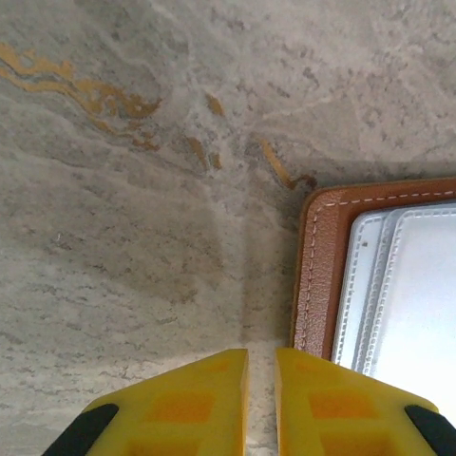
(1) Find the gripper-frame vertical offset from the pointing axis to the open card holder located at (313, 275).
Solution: 2.4 cm up
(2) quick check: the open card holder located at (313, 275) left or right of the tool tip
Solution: right
